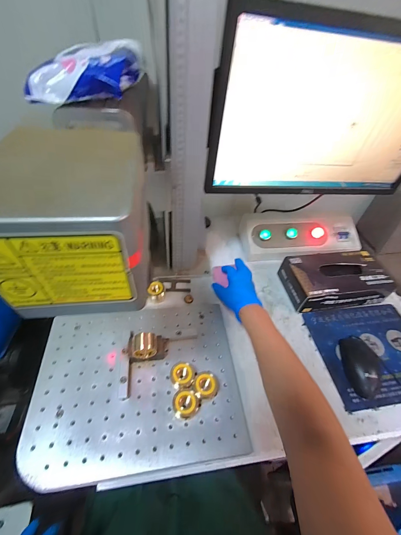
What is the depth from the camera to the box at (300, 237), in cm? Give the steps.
Edge pixels: (239, 238), (356, 231)
Physical span across the view ~ 33.0 cm
Apparent span = sqrt((356 - 239)**2 + (238 - 231)**2) = 117 px
Focal length ~ 240 px
Depth = focal length * physical span / apparent span = 240 * 33.0 / 117 = 67.7 cm
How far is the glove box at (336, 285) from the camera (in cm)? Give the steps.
Edge pixels: (283, 286), (388, 273)
Physical span across the view ~ 25.4 cm
Apparent span = sqrt((388 - 283)**2 + (286 - 273)**2) = 106 px
Depth = focal length * physical span / apparent span = 240 * 25.4 / 106 = 57.5 cm
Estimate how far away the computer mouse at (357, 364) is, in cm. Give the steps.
Edge pixels: (352, 336), (371, 399)
Physical span across the view ~ 12.8 cm
Apparent span = sqrt((371 - 352)**2 + (399 - 336)**2) = 66 px
Depth = focal length * physical span / apparent span = 240 * 12.8 / 66 = 46.5 cm
